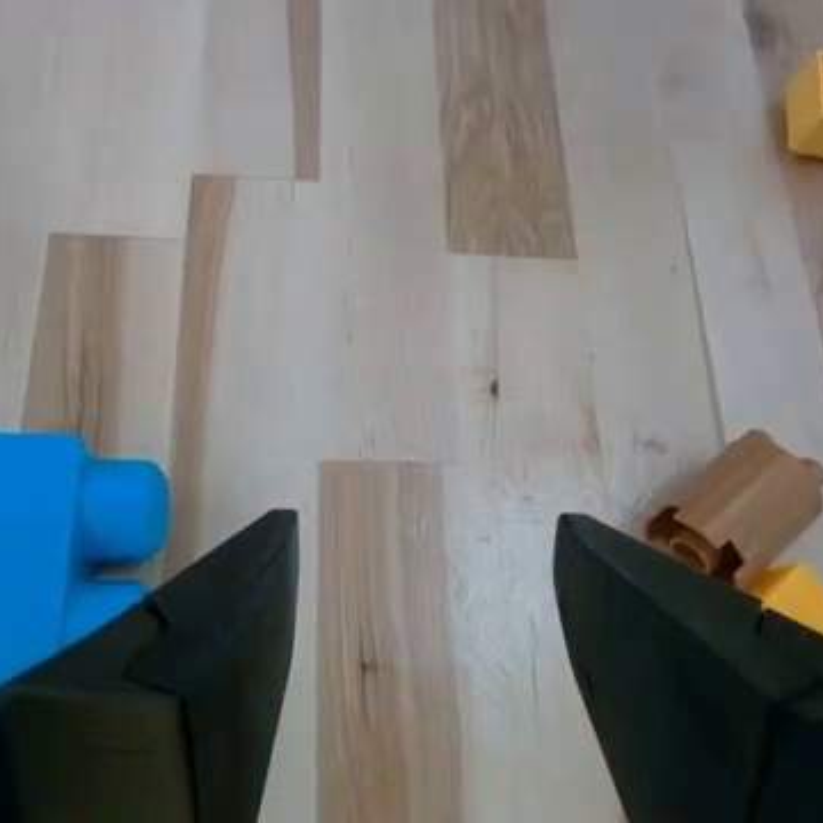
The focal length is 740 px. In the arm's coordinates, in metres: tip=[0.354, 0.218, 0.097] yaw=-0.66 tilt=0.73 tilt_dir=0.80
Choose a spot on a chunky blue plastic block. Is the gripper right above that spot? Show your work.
Chunky blue plastic block: pixel (35, 513)
Going straight down, the gripper lands at: (359, 617)
Offset right in the picture ≈ -0.082 m
Offset up in the picture ≈ 0.020 m
Picture right, in the arm's axes = (cos(yaw), sin(yaw)) = (cos(-0.66), sin(-0.66)) = (0.790, -0.613)
Picture up, in the arm's axes = (-sin(yaw), cos(yaw)) = (0.613, 0.790)
Move = offset right · picture right + offset up · picture up = -0.082 · (0.790, -0.613) + 0.020 · (0.613, 0.790) = (-0.053, 0.066) m
Goal = tip + move = (0.354, 0.218) + (-0.053, 0.066) = (0.301, 0.284) m
Distance to move = √((-0.053)² + 0.066²) = 0.085 m
Lined up (within 0.02 m)? 0.085 ≥ 0.02, so no
